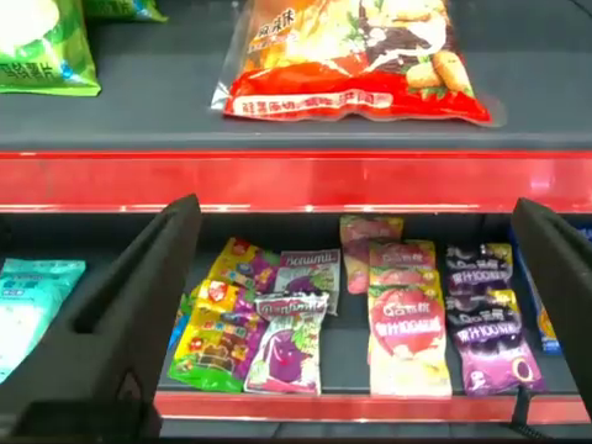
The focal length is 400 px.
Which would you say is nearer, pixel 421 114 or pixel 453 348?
pixel 421 114

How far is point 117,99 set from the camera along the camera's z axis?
0.314 m

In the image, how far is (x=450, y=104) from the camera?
0.847ft

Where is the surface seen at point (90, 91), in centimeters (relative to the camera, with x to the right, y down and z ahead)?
(-15.3, -9.8, 32.2)

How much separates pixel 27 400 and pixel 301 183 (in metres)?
0.205

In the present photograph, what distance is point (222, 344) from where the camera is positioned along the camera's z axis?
0.588 metres

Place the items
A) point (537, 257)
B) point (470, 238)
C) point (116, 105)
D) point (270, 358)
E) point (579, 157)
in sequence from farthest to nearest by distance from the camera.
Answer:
point (470, 238)
point (270, 358)
point (116, 105)
point (579, 157)
point (537, 257)

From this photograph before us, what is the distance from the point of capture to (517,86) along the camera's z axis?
0.296 meters

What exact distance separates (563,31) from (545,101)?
0.490 feet

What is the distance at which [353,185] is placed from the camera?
25.7cm

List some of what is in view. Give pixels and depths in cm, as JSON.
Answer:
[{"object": "red bag", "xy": [354, 56], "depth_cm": 25.8}]

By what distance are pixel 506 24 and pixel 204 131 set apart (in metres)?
0.316

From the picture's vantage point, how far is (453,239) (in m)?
0.700

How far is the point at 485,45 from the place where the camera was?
35.1 cm

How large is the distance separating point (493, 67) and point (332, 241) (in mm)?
449

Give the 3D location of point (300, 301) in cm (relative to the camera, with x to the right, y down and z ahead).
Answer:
(0.8, 12.1, 61.3)

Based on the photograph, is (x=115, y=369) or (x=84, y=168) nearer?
(x=115, y=369)

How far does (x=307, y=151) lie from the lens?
255 millimetres
